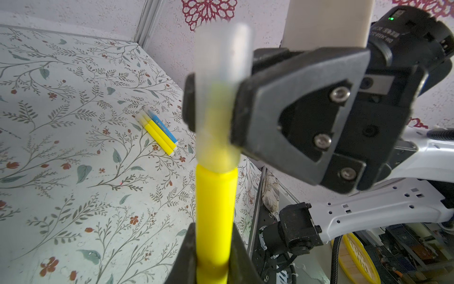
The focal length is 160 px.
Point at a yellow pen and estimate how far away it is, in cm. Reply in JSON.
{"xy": [139, 117], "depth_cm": 40.3}
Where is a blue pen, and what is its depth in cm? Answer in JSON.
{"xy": [155, 118], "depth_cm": 41.9}
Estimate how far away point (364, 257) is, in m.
0.634
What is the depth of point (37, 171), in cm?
22.8
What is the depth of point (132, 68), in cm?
49.9
